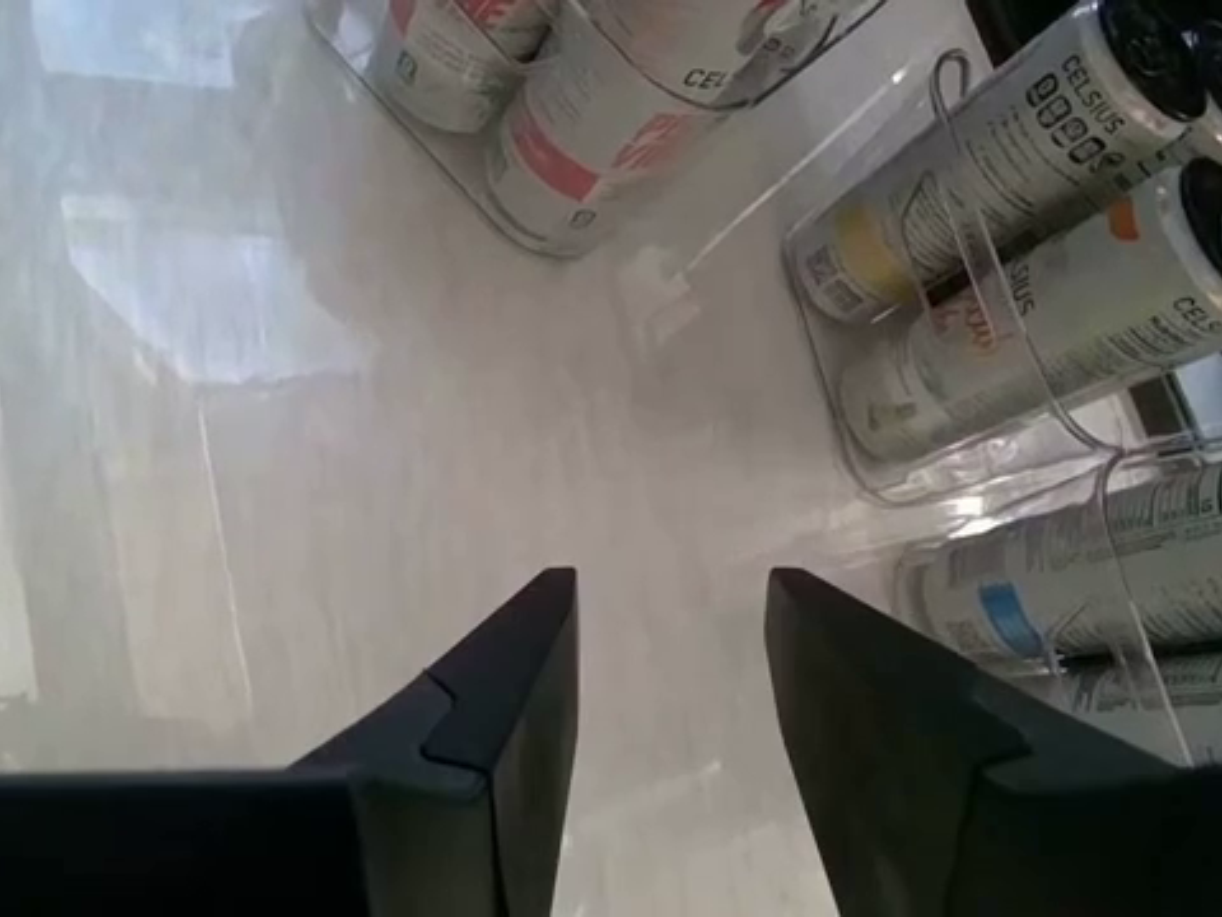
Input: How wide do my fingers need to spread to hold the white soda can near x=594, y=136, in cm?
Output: Approximately 5.2 cm.
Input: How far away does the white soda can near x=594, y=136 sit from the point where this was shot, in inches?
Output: Approximately 10.4 in.
